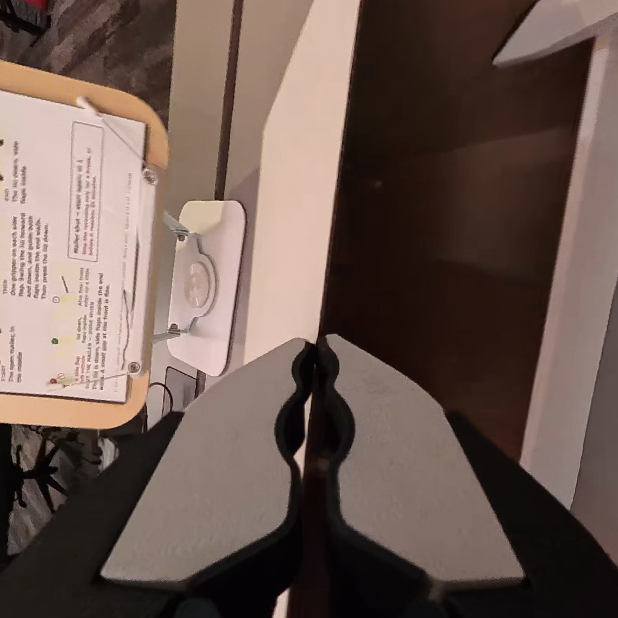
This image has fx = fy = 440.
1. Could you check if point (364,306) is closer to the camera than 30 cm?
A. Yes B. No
B
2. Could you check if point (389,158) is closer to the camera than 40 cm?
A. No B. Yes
B
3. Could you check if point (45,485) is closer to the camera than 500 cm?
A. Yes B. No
A
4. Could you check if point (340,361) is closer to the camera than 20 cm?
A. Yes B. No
A
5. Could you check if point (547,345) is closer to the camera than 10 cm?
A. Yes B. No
B
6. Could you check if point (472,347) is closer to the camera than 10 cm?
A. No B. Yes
A
